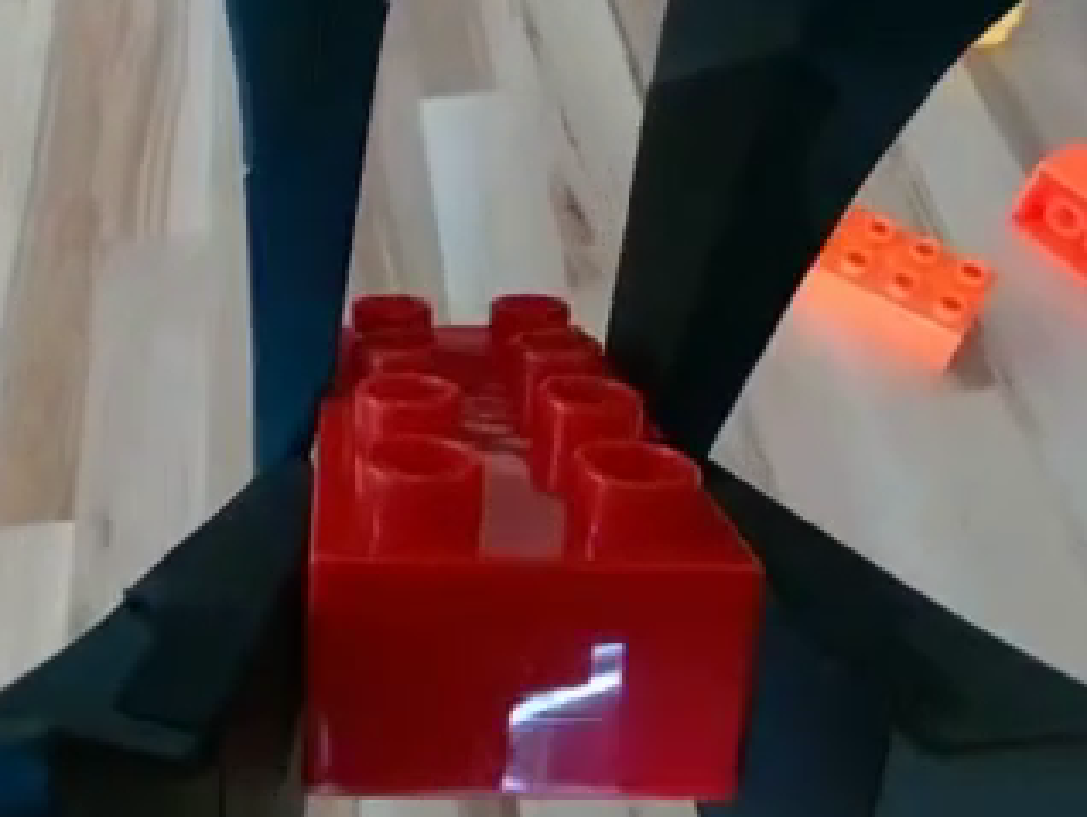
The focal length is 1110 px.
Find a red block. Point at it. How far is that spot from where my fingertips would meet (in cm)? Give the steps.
Where the fingertips would meet: at (493, 518), depth ≈ 11.0 cm
Red block: at (531, 565), depth ≈ 7.5 cm
Ahead = object depth - fingertip depth = 7.5 - 11.0 = -3.5 cm
Right of the fingertips ≈ -0.1 cm
Down from the fingertips ≈ -0.3 cm
Straight-line distance = √(ahead² + right² + down²) = √((-3.5)² + (-0.1)² + (-0.3)²) = 3.5 cm
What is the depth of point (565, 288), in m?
0.404
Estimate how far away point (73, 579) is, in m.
0.355
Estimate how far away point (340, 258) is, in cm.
10.4
